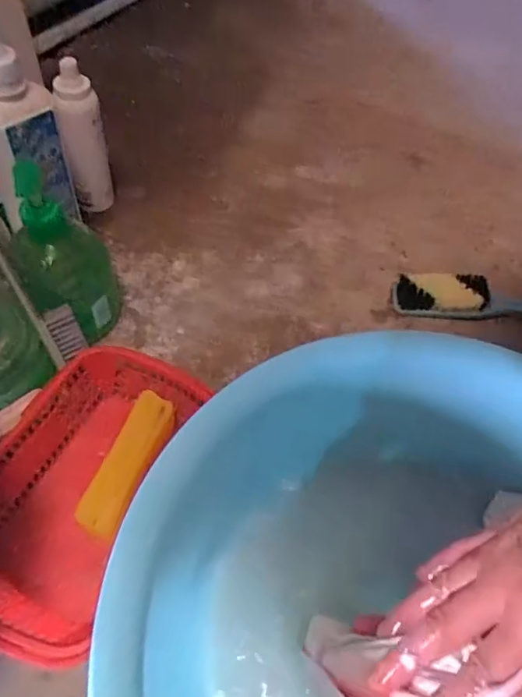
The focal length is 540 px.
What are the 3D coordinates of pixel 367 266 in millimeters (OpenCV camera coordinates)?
(114, -88, 579)

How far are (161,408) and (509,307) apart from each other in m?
0.370

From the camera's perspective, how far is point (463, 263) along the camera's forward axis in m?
0.599

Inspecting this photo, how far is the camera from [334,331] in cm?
52.4

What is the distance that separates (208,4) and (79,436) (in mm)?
807

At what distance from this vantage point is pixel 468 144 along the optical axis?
2.410 ft

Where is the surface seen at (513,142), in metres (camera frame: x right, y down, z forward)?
(0.359, -0.293, 0.767)

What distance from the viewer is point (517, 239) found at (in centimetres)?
62.9

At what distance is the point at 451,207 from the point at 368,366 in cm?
36.6

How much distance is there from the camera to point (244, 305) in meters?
0.542

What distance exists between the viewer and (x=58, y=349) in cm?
43.3

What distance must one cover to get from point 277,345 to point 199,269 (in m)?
0.125

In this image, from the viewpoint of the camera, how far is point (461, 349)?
0.375m

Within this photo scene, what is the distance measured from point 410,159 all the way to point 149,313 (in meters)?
0.397

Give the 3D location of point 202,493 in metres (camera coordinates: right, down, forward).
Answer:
(-0.038, 0.096, 0.356)

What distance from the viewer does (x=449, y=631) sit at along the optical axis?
0.257 metres

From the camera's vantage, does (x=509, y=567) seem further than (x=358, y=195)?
No

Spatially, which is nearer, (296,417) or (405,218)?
(296,417)

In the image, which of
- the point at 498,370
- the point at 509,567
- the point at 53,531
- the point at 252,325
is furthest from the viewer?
the point at 252,325

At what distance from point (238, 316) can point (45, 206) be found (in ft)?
0.665

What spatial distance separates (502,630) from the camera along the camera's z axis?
0.232 m

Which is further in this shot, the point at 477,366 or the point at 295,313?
the point at 295,313

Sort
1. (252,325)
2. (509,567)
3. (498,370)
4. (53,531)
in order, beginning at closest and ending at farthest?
1. (509,567)
2. (498,370)
3. (53,531)
4. (252,325)
